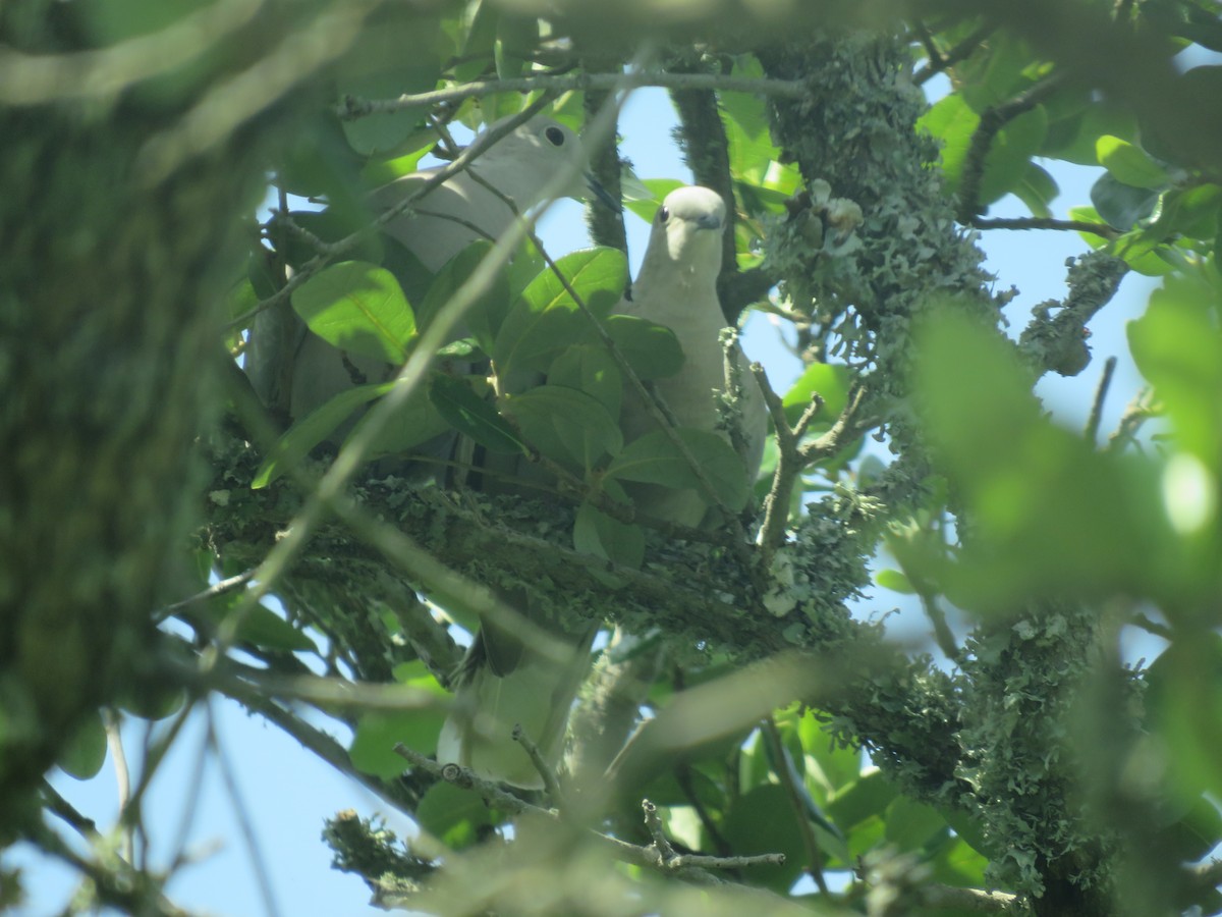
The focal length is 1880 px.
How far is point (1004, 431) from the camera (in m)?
0.57
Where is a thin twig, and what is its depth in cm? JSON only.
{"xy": [408, 387], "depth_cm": 71.0}
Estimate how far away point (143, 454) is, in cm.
67.1
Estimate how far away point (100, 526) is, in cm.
66.5
